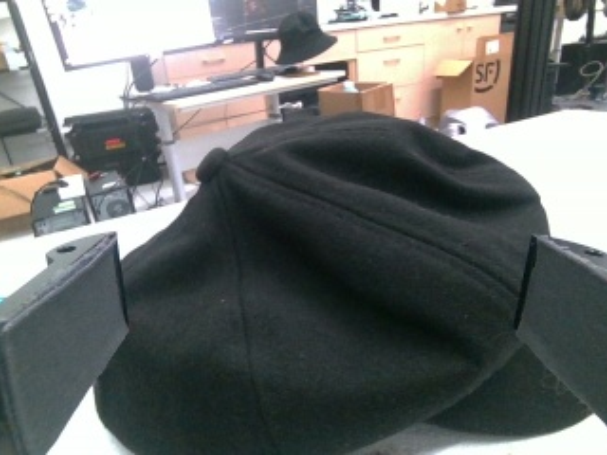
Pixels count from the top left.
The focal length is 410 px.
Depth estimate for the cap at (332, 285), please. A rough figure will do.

0.15 m

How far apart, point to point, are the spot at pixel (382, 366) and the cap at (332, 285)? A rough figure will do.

0.03 m

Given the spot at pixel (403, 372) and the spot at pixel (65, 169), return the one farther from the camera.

The spot at pixel (65, 169)

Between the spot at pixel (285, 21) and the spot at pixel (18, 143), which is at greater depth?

The spot at pixel (18, 143)

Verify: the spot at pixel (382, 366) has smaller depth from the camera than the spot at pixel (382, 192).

Yes

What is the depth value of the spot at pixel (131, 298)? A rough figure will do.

0.16 m

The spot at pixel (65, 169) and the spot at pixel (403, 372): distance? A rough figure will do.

2.67 m

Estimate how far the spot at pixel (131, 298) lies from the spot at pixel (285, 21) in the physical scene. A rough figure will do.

1.75 m

